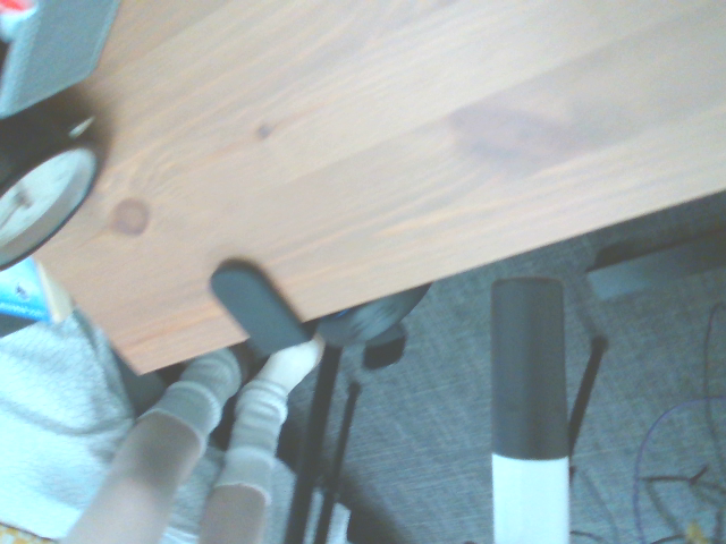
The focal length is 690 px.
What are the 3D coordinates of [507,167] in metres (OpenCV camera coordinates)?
(0.069, -0.047, 0.330)

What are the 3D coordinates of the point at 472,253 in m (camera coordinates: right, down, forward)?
(0.057, -0.006, 0.361)

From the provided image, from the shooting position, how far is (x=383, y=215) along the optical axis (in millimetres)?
360

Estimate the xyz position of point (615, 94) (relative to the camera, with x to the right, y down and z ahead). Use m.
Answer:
(0.109, -0.074, 0.301)

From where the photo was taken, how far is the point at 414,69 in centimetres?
31.5

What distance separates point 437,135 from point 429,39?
0.045 meters

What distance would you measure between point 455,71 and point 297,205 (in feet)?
0.362

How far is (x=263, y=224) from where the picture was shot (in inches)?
14.94

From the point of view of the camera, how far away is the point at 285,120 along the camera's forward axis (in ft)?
1.124

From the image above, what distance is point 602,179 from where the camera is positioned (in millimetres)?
323

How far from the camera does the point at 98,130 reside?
367mm

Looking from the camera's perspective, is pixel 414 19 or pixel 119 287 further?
pixel 119 287

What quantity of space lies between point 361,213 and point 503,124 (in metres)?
0.087

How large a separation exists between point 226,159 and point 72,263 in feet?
0.439

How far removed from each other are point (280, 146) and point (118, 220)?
0.373 feet

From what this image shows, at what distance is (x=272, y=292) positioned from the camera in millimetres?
396

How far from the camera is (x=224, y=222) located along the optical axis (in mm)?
383

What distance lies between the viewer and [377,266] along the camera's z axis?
0.379 m

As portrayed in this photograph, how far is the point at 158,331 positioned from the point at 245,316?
0.072 m
